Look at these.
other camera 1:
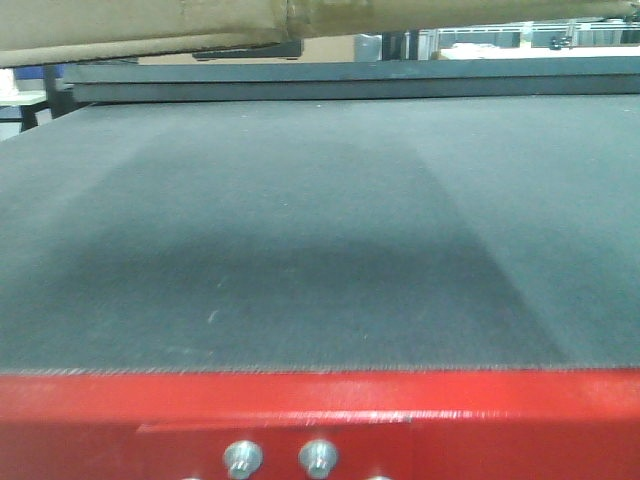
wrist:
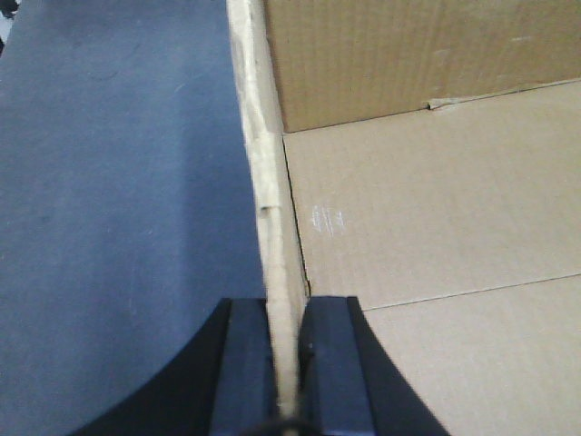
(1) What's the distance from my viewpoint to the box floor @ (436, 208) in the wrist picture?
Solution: 12.1 inches.
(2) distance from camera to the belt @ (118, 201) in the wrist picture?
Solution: 21.1 inches.
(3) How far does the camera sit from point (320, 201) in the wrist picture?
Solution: 12.5 inches.
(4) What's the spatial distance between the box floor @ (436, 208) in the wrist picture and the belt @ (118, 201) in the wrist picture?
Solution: 14.8 inches.
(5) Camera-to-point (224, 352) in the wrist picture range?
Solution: 3.3 inches.
